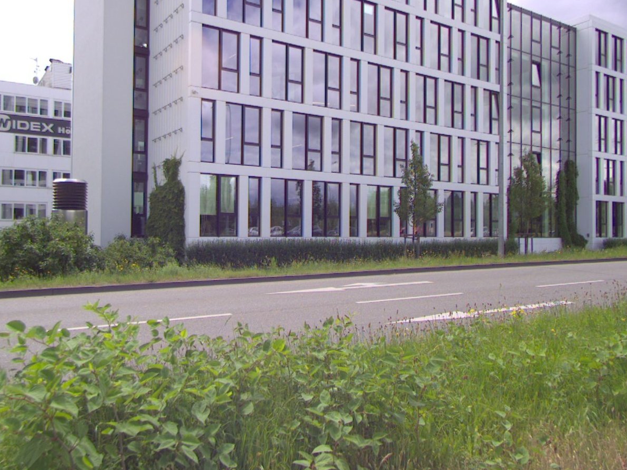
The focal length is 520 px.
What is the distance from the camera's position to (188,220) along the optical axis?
2418cm

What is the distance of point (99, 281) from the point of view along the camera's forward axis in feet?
34.6

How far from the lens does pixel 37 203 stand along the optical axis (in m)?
51.8

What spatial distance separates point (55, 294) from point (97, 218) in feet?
63.5

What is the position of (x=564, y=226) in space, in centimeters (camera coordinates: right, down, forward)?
(2081, -76, 4655)

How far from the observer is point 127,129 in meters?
28.1

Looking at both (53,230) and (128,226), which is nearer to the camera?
(53,230)

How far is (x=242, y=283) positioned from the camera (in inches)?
461

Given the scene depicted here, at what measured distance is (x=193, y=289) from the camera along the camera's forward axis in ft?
34.9

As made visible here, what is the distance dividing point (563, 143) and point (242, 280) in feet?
142

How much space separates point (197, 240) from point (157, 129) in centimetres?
757

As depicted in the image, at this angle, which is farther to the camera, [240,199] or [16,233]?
[240,199]

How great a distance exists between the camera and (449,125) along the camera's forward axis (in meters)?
35.7

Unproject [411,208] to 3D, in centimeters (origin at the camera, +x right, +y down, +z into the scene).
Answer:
(484, -131, 2686)

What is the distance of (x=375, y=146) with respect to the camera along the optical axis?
31.6m

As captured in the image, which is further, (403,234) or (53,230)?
(403,234)

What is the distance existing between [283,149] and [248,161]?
2257 millimetres

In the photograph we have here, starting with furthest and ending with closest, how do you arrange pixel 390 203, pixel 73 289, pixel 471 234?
pixel 471 234
pixel 390 203
pixel 73 289

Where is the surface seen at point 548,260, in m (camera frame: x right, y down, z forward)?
(8.53, 0.87, 20.33)

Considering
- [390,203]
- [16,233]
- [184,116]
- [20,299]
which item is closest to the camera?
[20,299]

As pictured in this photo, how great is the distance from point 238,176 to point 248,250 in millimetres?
3740

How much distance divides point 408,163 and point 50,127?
41715 mm

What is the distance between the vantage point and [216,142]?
25052mm
